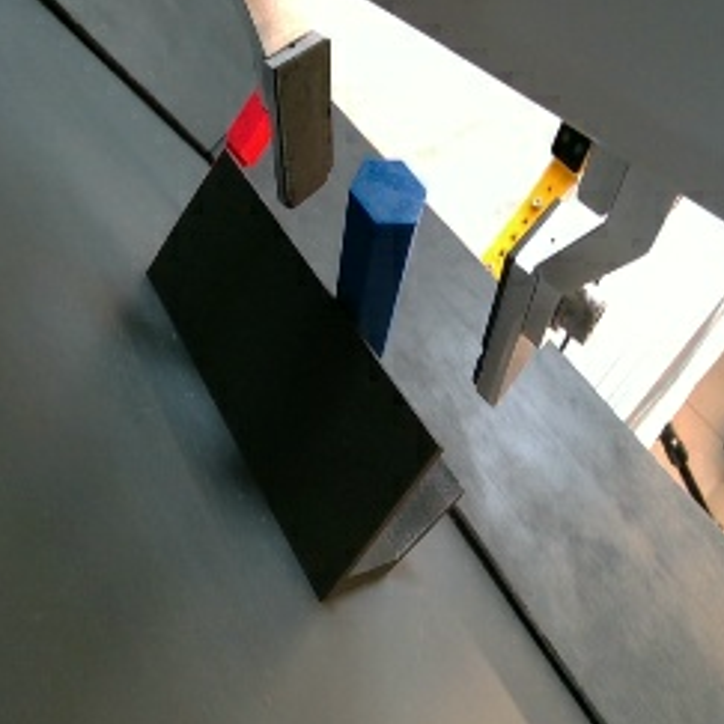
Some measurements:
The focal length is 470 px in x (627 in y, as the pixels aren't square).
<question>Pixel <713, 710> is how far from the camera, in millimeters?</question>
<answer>316 millimeters</answer>
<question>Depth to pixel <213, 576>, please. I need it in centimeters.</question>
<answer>10.5 centimeters</answer>
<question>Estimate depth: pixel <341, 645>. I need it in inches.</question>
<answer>5.1 inches</answer>
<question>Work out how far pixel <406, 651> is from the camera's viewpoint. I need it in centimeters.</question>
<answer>15.7 centimeters</answer>
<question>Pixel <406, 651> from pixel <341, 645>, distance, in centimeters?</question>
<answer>3.8 centimeters</answer>
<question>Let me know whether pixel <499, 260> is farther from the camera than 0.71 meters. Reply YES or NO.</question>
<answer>NO</answer>
